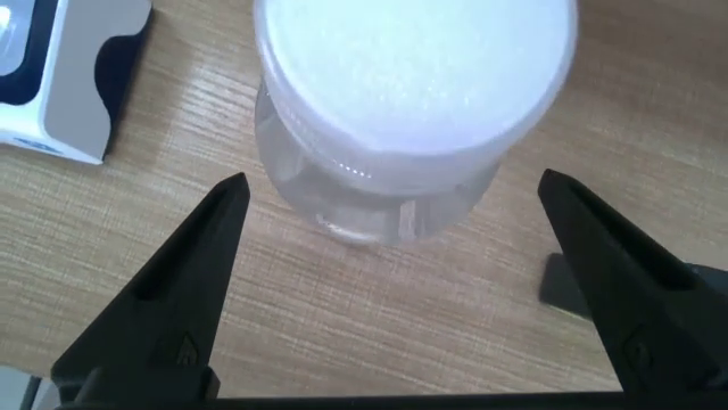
Nearer to camera: the surface at (246,76), or the surface at (66,87)?
Answer: The surface at (66,87).
Is the surface at (700,309) at a shallower depth than the surface at (630,204)? (Y/N)
Answer: Y.
Given 360 millimetres, is the surface at (361,347) nearer the camera than that? (Y/N)
Answer: Y.
